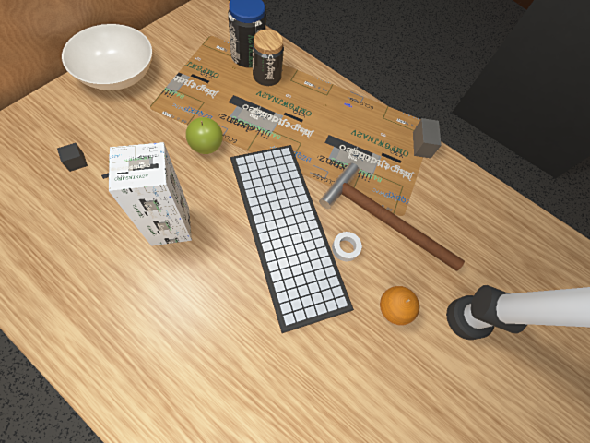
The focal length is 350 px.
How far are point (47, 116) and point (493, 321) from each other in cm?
90.5

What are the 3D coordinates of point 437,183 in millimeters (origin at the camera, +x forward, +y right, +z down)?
(741, 306, -82)

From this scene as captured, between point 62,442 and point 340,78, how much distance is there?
4.634 ft

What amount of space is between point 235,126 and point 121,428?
57.5 centimetres

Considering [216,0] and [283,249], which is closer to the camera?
[283,249]

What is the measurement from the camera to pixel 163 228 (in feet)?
1.849

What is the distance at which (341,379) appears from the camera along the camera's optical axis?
559 mm

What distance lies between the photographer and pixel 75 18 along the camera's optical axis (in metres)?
0.727

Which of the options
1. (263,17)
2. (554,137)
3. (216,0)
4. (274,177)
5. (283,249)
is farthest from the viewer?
(554,137)

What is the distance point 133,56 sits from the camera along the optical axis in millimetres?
788

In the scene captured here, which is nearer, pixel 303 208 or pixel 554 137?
pixel 303 208

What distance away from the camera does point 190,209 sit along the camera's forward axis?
2.153 feet

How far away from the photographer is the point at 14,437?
44.24 inches

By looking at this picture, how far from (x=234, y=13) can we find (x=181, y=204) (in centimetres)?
43.0

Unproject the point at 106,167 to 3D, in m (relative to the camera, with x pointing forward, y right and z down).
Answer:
(0.675, -0.368, -0.105)

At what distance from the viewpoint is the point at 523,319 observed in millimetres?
460

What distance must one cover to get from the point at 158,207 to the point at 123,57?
1.633 ft

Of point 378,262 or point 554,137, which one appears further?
point 554,137

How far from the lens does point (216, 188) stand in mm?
680

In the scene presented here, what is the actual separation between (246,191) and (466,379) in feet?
1.661

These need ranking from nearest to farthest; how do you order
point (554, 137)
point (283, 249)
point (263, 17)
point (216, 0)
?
point (283, 249) → point (263, 17) → point (216, 0) → point (554, 137)

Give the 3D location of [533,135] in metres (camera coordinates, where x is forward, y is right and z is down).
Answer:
(1.726, 1.192, -0.431)

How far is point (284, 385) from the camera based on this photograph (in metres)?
0.547
